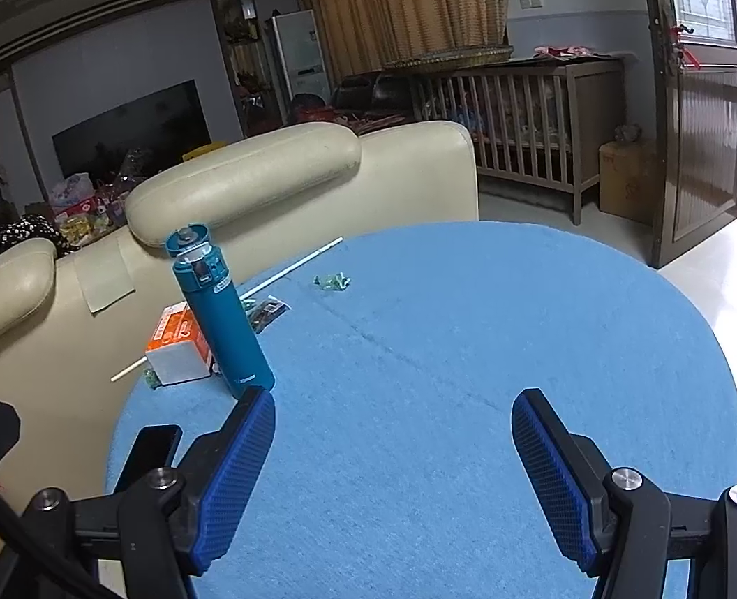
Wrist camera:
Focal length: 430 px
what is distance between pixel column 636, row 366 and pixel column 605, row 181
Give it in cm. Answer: Approx. 197.1 cm
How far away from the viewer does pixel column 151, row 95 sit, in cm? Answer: Approx. 357.3 cm
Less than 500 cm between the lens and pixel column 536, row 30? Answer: Yes
